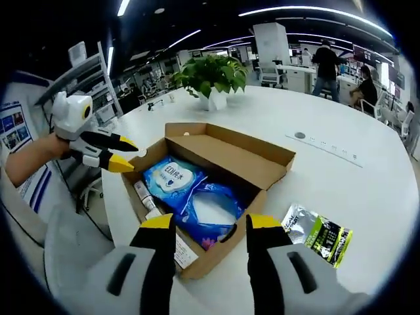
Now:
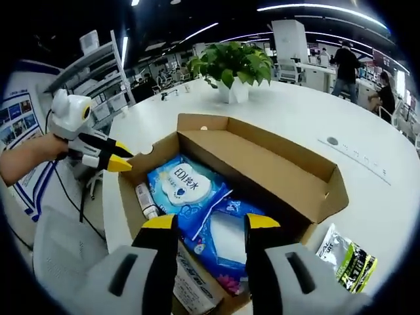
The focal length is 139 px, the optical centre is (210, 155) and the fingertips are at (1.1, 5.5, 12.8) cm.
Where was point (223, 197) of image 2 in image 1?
[201, 181]
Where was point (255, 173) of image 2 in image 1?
[227, 164]
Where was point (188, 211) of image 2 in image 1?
[176, 195]
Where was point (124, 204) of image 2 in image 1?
[129, 193]
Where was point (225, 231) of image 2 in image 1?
[203, 204]
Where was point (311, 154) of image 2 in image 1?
[274, 147]
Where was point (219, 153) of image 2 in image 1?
[199, 152]
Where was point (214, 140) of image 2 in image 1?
[195, 143]
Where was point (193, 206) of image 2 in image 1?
[180, 191]
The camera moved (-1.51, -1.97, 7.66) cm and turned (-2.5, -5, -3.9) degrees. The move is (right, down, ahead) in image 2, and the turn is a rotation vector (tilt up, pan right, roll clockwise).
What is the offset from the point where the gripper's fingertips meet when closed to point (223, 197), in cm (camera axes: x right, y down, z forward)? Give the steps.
Match in image 1: (201, 181)
Lens distortion: small
Corrected for the turn = (201, 181) rotated by (2.5, 5, 3.9) degrees = (212, 174)
Parallax in y = 174 − 197 = -23 px
Pixels from centre = 174 − 155 = 19 px
Depth = (focal length × move down − pixels from centre × move ahead) ÷ parallax = (139 × (-1.97) − 19 × 7.66) ÷ (-23) = (-273.83 − 145.54) ÷ (-23) = -419.37 ÷ (-23) = 18.2 cm
Right of the camera ≈ 1.8 cm
Down from the camera ≈ 5.9 cm
From the fingertips = (right, down, depth) − fingertips = (1.8, 5.9, 18.2) − (1.1, 5.5, 12.8) = (0.7, 0.4, 5.4) cm
Between the fingers? no
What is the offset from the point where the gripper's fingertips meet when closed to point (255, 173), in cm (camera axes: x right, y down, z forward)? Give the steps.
Match in image 1: (227, 164)
Lens distortion: too large to triangulate
Depth by eye ≈ 16.9 cm
Right of the camera ≈ 5.8 cm
Down from the camera ≈ 2.4 cm
From the fingertips = (right, down, depth) − fingertips = (5.8, 2.4, 16.9) − (1.1, 5.5, 12.8) = (4.7, -3.1, 4.1) cm
Between the fingers? no
